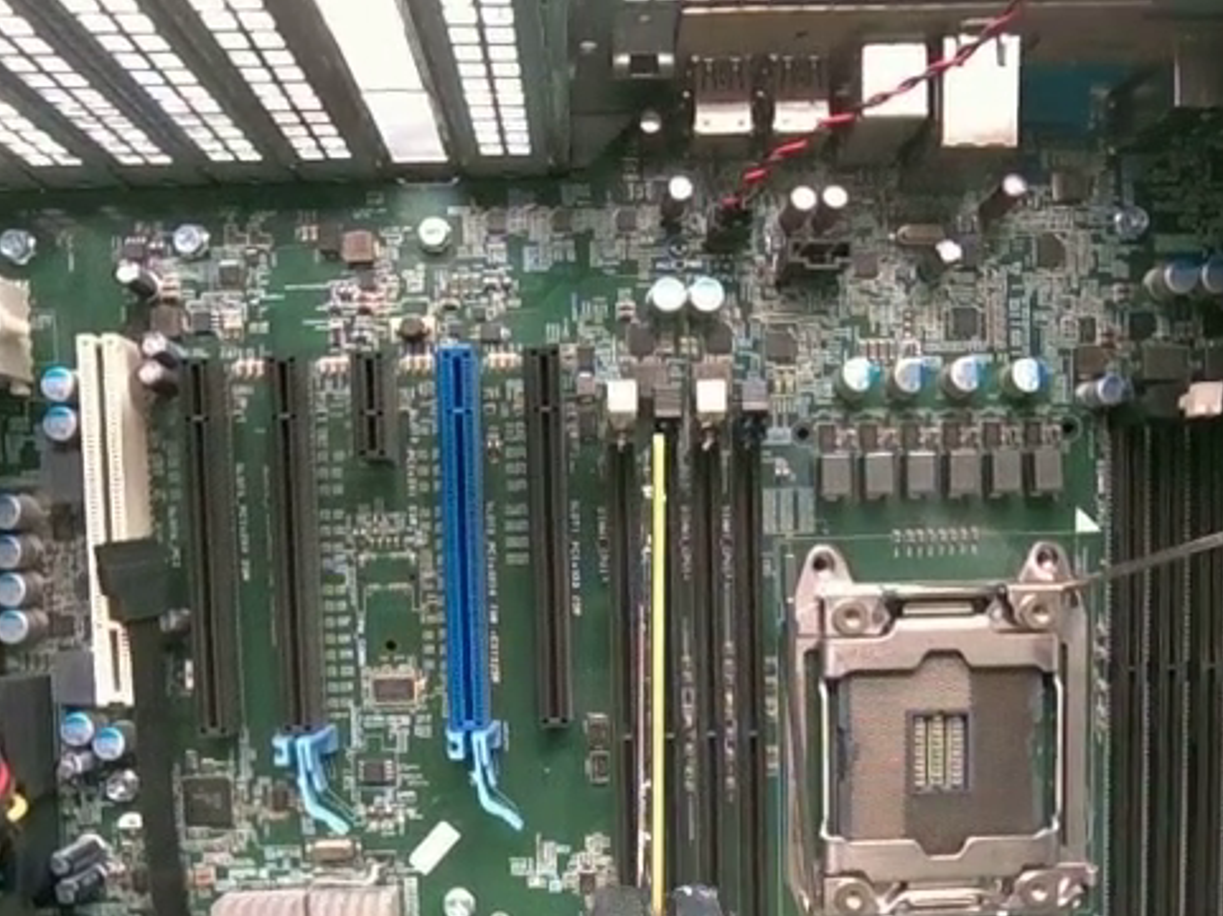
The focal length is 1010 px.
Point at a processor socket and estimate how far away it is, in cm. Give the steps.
Pixel: (942, 695)
Opposite edges: (789, 750), (1087, 741)
Span in the image = √((1087 − 789)² + (750 − 741)²) = 298 px
Physical span ≈ 7.6 cm
Depth = focal length × physical span / span in the image = 1010 × 7.6 / 298 = 25.8 cm
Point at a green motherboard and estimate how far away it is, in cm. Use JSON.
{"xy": [319, 288], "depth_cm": 24.2}
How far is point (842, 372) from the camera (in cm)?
23.9
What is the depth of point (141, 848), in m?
0.249
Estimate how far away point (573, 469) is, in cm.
24.6
